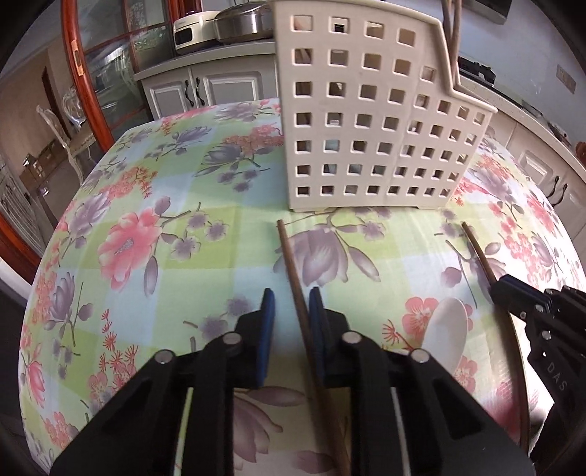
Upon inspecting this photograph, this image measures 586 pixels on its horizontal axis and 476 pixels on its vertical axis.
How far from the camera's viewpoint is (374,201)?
162 mm

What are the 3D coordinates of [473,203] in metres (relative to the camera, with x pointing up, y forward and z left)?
(0.040, 0.180, -0.192)

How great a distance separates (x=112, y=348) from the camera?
10.8 cm

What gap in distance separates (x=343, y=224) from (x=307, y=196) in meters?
0.035

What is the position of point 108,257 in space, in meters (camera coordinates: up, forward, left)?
(-0.015, 0.153, 0.165)

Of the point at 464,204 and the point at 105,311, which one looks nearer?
the point at 105,311

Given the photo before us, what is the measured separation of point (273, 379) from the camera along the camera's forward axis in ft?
0.344

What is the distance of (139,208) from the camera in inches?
7.40

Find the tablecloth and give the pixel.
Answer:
(183,256)

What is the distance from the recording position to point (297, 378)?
10.5 centimetres

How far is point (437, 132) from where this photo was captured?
0.366 feet

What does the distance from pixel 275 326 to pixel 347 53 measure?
150 millimetres

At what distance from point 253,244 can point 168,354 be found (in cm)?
10.1

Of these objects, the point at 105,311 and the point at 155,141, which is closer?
the point at 105,311

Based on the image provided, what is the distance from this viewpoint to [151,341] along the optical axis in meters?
0.115

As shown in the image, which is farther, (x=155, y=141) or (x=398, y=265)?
(x=155, y=141)

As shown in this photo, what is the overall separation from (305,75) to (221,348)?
12.4 centimetres

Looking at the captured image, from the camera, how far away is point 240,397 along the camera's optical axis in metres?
0.099
